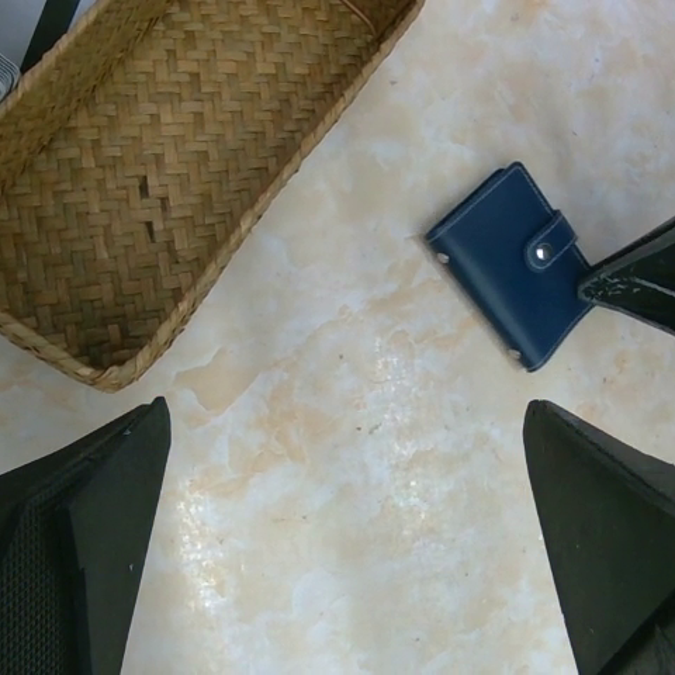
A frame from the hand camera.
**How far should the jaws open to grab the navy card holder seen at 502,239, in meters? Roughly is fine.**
0.10 meters.

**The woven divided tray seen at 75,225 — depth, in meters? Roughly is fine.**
0.30 meters.

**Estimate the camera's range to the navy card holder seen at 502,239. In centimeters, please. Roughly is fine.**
36 centimeters.

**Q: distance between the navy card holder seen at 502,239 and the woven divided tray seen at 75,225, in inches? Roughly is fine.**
9 inches.

